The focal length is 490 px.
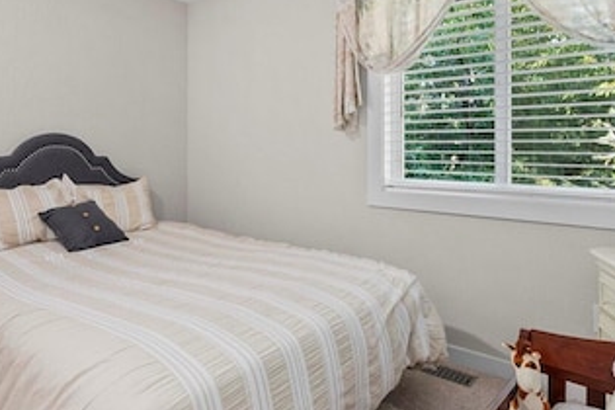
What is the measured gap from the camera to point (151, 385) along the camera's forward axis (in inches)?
49.2

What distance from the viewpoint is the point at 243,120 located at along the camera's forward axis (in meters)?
3.78

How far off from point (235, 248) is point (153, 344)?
1.40 m

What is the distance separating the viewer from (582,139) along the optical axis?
2.65 meters

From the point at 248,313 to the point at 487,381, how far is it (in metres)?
1.66

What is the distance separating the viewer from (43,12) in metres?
3.03

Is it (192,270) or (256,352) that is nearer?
(256,352)

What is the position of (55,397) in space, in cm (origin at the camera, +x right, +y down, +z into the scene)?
(-70, 53, 127)

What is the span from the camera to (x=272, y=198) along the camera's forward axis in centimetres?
367

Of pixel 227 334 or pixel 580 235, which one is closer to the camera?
pixel 227 334

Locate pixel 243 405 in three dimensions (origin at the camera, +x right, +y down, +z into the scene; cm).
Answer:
(-20, 57, 140)

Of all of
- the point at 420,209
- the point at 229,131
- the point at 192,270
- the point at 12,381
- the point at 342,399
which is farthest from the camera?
the point at 229,131

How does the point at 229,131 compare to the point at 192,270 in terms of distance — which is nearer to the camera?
the point at 192,270

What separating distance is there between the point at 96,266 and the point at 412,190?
6.23ft

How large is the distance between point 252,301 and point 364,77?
1847 millimetres

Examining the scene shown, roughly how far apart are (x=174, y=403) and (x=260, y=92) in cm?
279

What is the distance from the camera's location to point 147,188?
3.49 metres

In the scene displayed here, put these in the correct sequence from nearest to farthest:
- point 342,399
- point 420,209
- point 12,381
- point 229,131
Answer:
1. point 12,381
2. point 342,399
3. point 420,209
4. point 229,131

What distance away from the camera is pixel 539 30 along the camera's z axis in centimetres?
271

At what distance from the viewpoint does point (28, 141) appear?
2.97 m

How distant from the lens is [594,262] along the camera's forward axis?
264 cm

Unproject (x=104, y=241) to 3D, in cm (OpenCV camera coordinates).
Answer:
(-124, 22, 280)

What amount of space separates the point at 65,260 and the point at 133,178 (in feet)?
4.45
